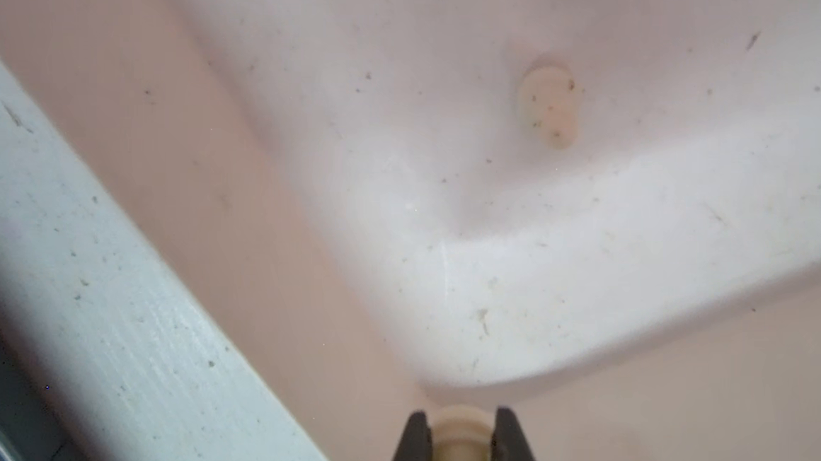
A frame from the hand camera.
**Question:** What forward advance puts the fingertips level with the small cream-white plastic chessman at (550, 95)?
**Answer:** 4.8 cm

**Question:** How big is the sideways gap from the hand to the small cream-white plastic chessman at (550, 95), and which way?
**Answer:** 2.4 cm to the right

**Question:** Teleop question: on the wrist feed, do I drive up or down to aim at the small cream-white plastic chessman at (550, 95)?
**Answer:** up

